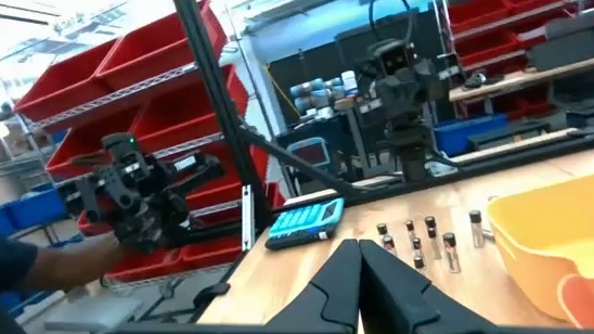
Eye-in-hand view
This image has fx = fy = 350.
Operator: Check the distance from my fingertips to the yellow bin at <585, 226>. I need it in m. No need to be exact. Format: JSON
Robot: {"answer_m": 0.40}
